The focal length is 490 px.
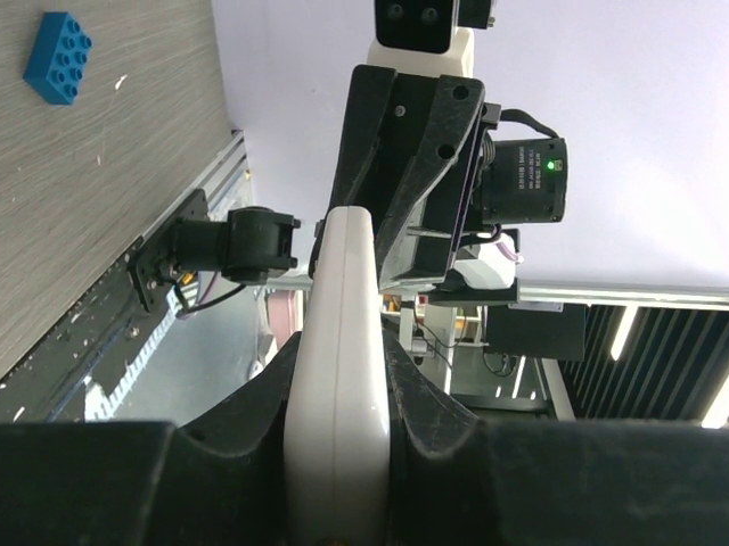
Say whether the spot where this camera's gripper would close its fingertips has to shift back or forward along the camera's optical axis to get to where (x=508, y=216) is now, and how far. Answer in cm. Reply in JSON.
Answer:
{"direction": "forward", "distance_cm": 18.0}

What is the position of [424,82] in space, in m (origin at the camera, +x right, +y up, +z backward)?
(0.030, 0.096, -0.249)

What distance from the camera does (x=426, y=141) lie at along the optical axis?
0.753 ft

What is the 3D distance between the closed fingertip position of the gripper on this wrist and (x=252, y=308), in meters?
0.83

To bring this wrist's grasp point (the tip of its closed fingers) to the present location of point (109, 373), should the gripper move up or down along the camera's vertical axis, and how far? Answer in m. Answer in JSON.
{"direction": "down", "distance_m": 0.081}

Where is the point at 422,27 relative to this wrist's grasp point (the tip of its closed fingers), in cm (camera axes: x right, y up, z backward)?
(3.7, 14.6, -10.6)

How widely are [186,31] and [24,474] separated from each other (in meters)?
0.70

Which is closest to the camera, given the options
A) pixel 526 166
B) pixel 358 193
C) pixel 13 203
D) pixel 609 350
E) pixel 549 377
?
pixel 358 193

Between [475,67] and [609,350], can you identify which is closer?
[475,67]

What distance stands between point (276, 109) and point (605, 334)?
167.06 inches

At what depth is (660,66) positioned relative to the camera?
72.1cm

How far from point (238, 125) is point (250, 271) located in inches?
14.27

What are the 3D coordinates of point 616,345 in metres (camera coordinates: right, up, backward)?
(2.098, -0.603, -4.136)

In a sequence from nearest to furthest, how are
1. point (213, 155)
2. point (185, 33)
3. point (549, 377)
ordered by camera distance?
point (185, 33) < point (213, 155) < point (549, 377)

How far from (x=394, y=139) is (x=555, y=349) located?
0.96 metres

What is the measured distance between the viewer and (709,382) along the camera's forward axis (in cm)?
307.9

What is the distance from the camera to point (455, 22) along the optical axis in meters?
0.25

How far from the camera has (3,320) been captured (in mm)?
347

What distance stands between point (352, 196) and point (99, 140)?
34.9cm

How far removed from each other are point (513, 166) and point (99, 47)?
15.26 inches

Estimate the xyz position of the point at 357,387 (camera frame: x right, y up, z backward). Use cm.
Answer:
(-0.1, -1.8, -7.7)

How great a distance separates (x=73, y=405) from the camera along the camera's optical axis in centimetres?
42.1

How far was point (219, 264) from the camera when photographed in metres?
0.58

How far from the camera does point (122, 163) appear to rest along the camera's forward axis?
48.8cm

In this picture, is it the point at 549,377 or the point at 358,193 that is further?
the point at 549,377

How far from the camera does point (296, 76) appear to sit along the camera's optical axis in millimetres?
761

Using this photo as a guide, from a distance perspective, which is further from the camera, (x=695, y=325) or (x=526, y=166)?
(x=695, y=325)
